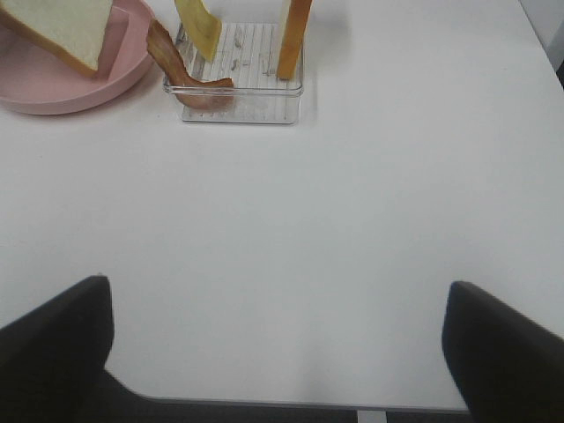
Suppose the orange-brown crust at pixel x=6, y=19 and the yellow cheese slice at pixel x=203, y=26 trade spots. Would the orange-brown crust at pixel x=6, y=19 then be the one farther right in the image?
yes
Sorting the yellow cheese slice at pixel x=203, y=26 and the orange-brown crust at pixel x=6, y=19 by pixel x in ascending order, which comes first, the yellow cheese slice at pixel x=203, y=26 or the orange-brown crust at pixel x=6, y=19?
the orange-brown crust
